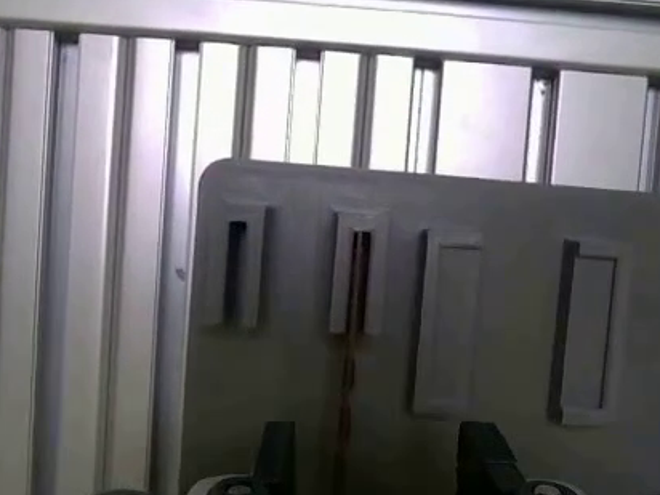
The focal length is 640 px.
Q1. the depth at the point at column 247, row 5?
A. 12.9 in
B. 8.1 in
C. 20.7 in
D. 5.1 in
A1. B. 8.1 in

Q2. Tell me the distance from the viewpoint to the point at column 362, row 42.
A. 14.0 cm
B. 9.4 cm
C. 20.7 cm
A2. C. 20.7 cm

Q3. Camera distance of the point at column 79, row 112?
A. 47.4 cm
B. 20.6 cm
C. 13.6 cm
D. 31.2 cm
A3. B. 20.6 cm

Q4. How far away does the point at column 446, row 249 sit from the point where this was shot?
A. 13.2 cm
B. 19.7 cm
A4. B. 19.7 cm

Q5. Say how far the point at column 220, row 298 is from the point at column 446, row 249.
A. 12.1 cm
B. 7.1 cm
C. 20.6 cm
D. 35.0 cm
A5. B. 7.1 cm

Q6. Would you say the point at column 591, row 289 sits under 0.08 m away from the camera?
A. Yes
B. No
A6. B. No

